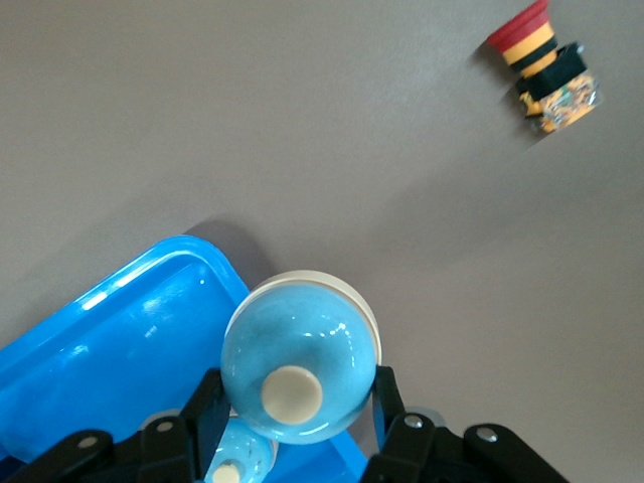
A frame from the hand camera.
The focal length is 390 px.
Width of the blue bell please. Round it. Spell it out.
Six centimetres.
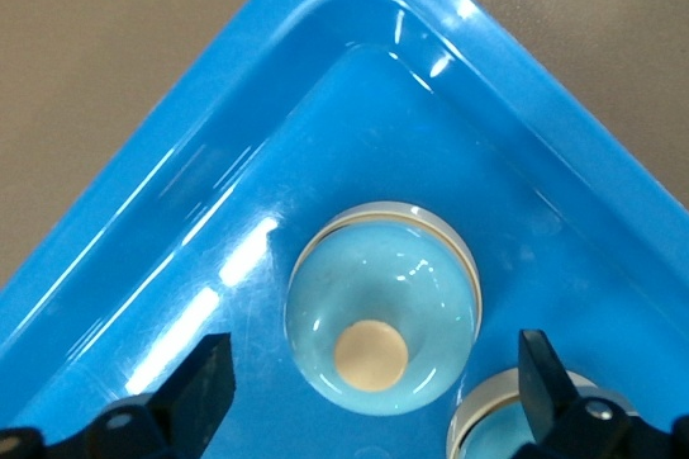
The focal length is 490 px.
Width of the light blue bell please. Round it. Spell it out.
Six centimetres.
